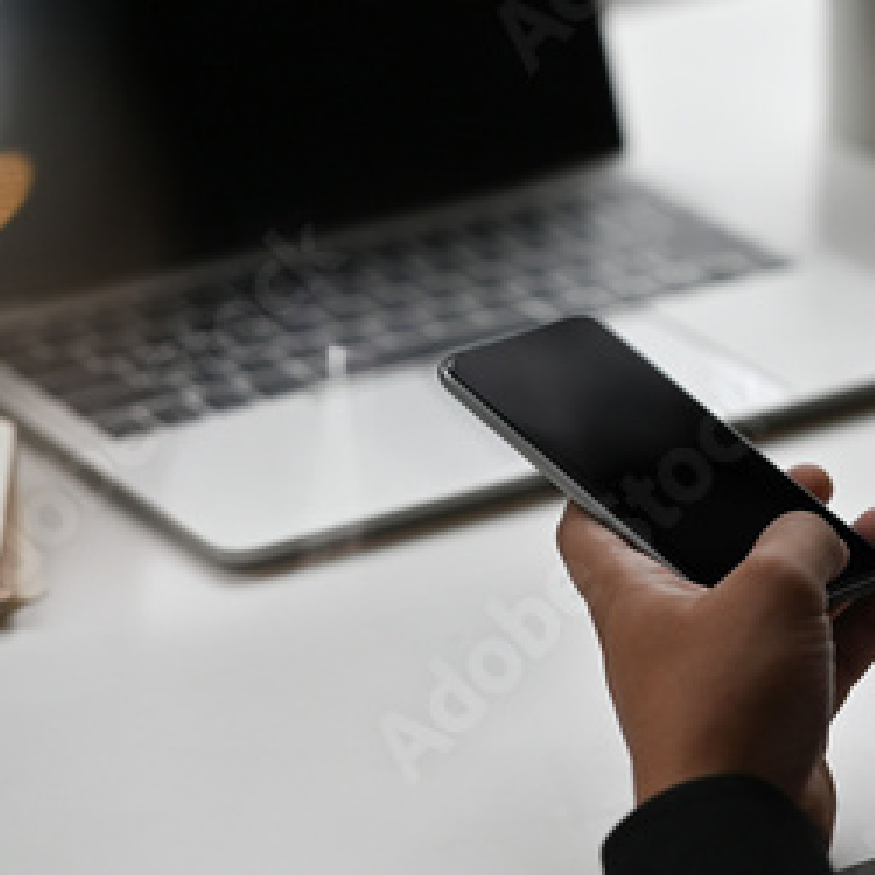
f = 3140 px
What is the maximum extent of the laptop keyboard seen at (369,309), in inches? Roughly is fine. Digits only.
11
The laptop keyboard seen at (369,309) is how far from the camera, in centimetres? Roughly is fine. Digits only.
116
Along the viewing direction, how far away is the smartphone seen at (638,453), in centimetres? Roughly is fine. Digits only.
93
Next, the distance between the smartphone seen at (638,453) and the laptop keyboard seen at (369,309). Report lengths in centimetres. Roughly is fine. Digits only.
25
